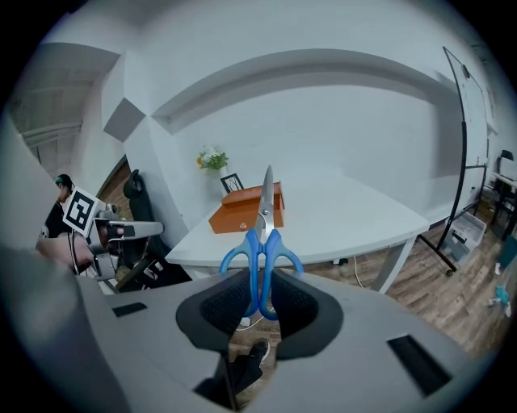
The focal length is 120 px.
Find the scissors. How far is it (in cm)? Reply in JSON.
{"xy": [252, 247], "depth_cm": 10.9}
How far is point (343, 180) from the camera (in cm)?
61.7
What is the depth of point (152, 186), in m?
0.744
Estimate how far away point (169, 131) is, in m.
0.740
